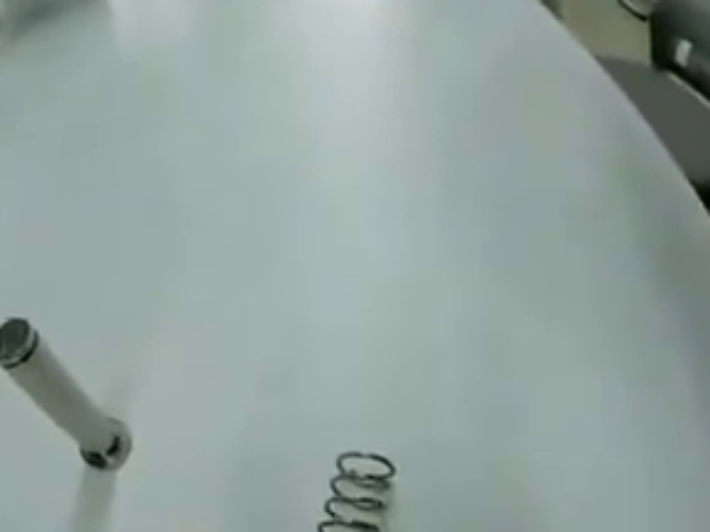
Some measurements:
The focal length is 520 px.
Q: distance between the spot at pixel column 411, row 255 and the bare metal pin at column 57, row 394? 5.1in
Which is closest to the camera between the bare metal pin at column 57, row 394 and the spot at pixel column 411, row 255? the bare metal pin at column 57, row 394
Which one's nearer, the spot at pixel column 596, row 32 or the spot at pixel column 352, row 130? the spot at pixel column 352, row 130
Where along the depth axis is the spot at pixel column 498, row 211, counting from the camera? 8.2in
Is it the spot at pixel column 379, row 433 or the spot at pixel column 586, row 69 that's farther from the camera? the spot at pixel column 586, row 69
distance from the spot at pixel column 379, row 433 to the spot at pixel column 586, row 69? 11.8in
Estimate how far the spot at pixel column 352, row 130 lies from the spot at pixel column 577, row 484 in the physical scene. 7.4in
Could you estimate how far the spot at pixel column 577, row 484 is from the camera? 5.1in
